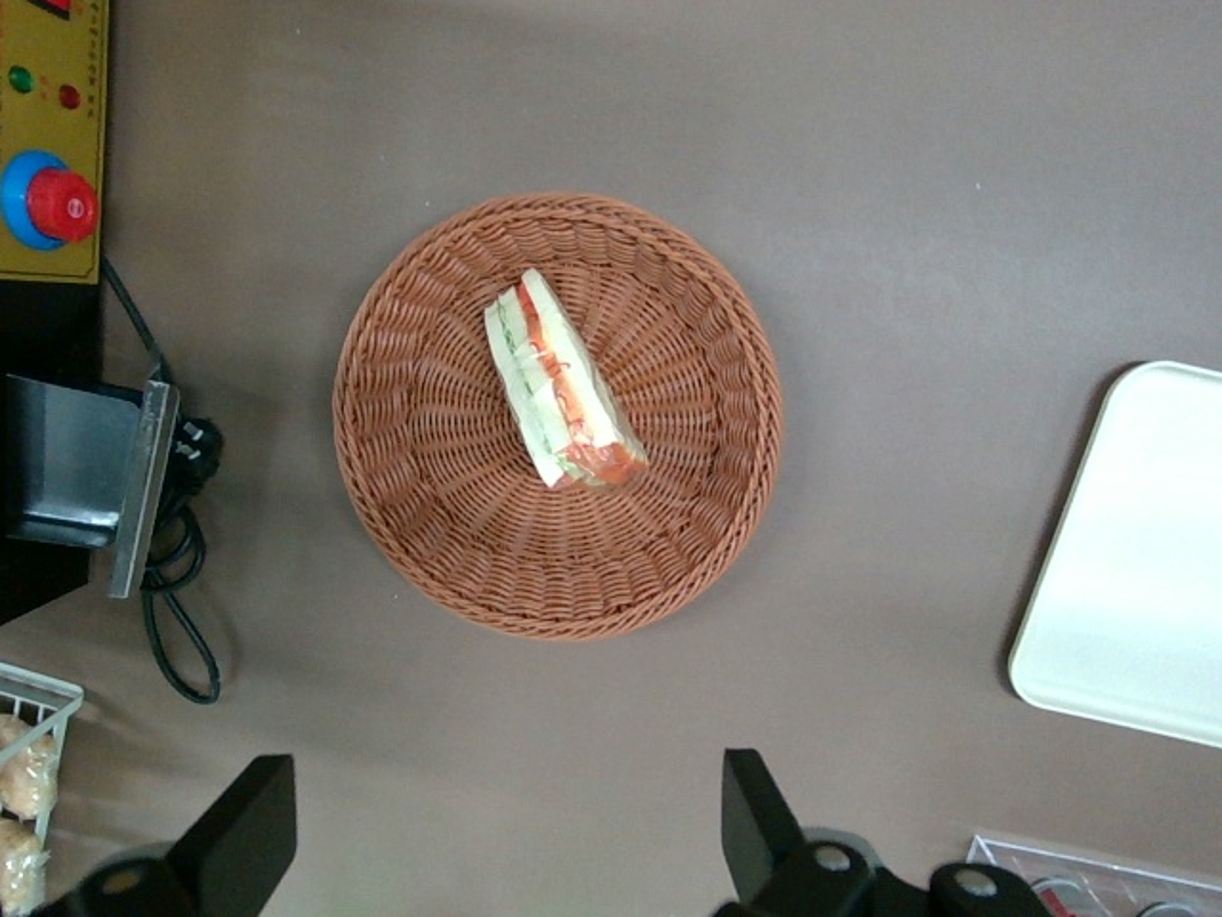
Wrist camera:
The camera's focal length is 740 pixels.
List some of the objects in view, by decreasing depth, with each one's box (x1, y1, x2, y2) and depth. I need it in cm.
- white plastic tray: [1010, 361, 1222, 747], 54.3 cm
- round brown wicker basket: [334, 193, 783, 640], 53.5 cm
- yellow black machine: [0, 0, 109, 623], 44.1 cm
- plastic wrapped bread: [485, 269, 647, 487], 41.8 cm

